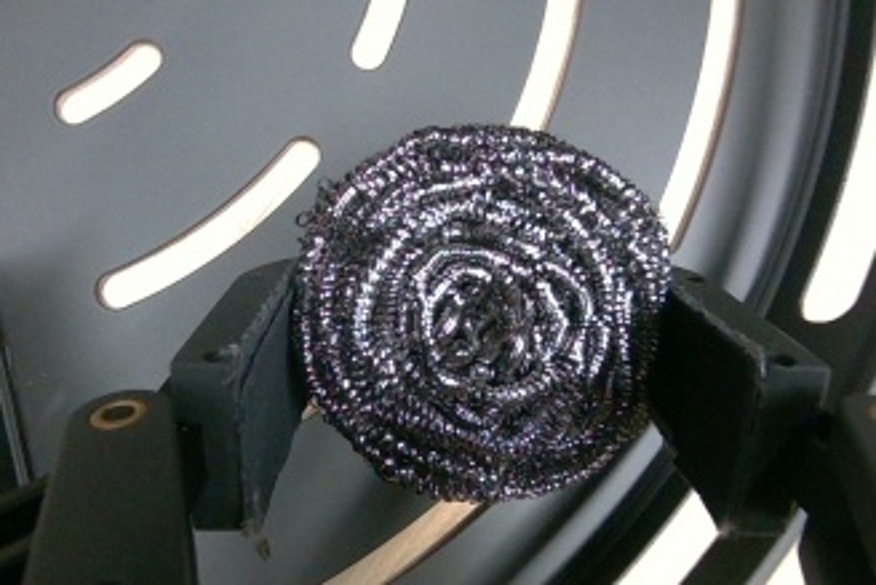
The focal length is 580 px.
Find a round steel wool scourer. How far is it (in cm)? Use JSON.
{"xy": [484, 260], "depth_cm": 7.2}
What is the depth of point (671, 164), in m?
0.14
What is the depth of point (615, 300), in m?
0.08
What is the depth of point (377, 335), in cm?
7.3
